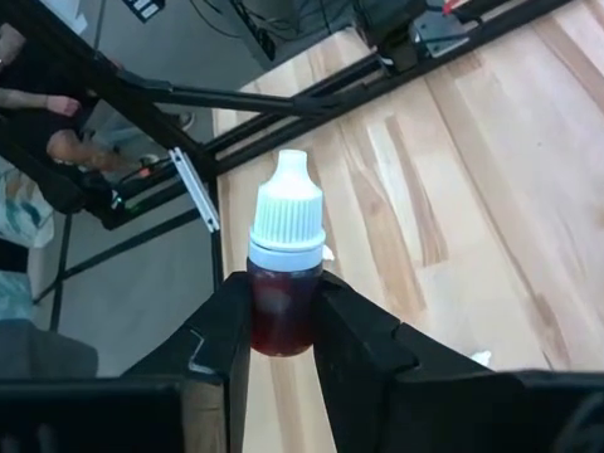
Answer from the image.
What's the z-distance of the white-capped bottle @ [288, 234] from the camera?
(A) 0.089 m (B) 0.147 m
A
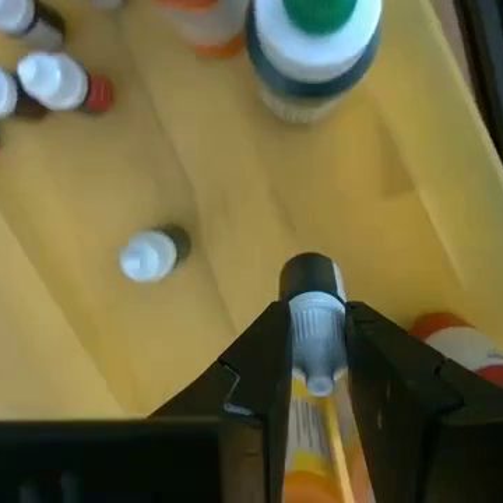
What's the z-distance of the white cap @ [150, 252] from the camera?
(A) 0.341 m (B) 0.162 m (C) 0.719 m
B
